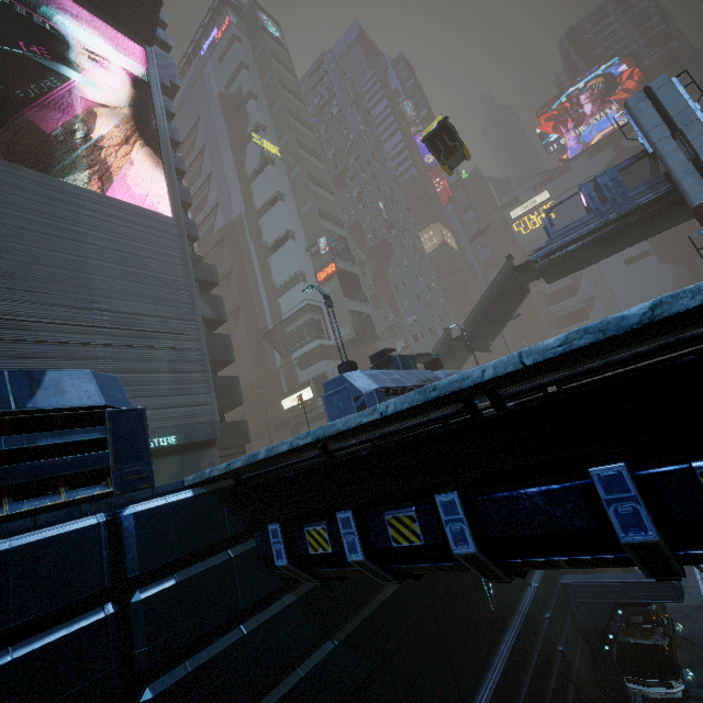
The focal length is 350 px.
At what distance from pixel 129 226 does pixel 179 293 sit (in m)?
4.12

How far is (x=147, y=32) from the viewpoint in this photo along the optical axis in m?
24.4

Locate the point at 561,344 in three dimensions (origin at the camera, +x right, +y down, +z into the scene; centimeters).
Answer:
(138, -5, 230)

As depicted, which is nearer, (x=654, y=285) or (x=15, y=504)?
(x=15, y=504)

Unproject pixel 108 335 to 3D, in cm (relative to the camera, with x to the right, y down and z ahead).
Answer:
(-1068, -70, 1543)

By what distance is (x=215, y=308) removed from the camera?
24125 millimetres

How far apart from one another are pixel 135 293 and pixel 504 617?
1949cm

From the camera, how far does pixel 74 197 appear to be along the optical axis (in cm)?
1667

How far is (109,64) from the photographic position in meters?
38.7

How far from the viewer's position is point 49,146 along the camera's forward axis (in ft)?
109

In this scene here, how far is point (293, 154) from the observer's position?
48375 millimetres

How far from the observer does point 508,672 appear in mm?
8781

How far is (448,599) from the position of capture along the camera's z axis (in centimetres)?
850

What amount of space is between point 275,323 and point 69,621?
42065mm

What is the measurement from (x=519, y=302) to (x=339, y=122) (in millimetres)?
56670

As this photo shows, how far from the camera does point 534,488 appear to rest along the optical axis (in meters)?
2.99

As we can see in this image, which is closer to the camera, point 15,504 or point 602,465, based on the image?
point 602,465

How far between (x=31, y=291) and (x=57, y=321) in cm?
144

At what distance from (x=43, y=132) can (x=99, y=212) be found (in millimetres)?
24774

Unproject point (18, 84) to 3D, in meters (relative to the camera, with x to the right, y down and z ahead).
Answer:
(-31.80, -25.52, 33.53)

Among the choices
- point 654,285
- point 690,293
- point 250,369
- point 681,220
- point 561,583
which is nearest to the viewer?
point 690,293

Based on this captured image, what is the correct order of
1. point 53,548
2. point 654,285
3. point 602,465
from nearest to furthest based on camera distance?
point 602,465
point 53,548
point 654,285

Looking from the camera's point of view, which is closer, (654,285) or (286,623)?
(286,623)
